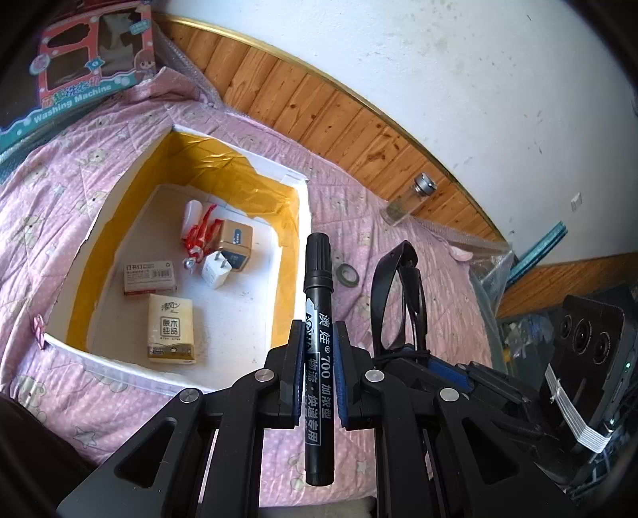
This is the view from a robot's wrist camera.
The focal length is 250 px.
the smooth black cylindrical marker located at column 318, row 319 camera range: 12 centimetres
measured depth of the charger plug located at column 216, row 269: 28 centimetres
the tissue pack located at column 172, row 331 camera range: 23 centimetres
